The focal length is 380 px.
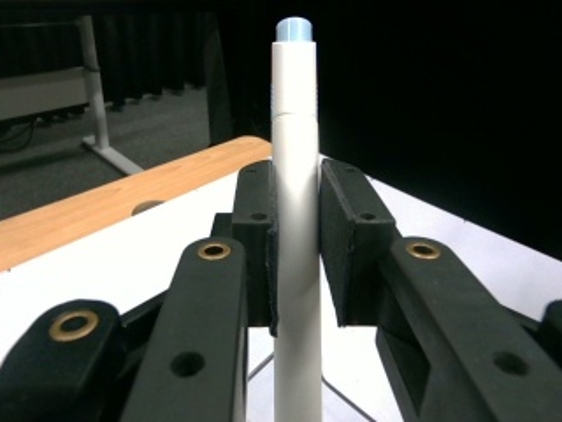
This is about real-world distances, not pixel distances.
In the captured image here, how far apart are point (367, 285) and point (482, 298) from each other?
0.085ft

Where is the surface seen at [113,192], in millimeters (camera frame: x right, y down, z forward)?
(-201, -22, 451)

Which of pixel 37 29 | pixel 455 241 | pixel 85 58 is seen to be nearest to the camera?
pixel 455 241

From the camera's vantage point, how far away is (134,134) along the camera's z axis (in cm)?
200.1

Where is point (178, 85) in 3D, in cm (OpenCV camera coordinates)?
(-69.9, -85.2, 256.4)

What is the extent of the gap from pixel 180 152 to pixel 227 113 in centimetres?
52.4

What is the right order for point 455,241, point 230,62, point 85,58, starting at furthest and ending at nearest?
point 85,58
point 230,62
point 455,241

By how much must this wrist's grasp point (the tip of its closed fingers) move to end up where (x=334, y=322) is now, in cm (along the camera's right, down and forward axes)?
(3.6, 8.8, 19.7)

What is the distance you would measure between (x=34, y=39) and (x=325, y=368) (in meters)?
2.110

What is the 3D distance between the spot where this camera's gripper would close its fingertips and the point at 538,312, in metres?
0.336

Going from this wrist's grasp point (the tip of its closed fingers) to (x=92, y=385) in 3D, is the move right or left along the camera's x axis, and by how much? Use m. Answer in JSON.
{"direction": "left", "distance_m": 0.033}

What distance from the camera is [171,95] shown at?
253.4 cm

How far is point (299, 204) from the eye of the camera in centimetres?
9.7

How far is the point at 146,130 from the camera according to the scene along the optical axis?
2059 millimetres

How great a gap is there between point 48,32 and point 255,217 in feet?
7.245

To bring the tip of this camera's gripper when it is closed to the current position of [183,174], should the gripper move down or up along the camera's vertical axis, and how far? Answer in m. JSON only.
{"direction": "up", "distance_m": 0.050}

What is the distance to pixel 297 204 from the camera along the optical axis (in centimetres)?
9.7

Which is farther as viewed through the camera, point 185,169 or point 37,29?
point 37,29

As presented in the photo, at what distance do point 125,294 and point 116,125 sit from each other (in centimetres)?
200.5

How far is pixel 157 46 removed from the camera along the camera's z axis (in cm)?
231.0

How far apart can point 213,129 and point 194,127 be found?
66.4cm

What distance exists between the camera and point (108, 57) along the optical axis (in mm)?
2101

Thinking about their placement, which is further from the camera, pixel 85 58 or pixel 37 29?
pixel 37 29

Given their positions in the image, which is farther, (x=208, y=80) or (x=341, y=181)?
(x=208, y=80)

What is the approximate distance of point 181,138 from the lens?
202.6 cm

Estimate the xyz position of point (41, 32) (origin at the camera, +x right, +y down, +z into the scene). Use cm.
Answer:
(-113.3, -84.3, 175.6)

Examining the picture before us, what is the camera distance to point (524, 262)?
1.316ft
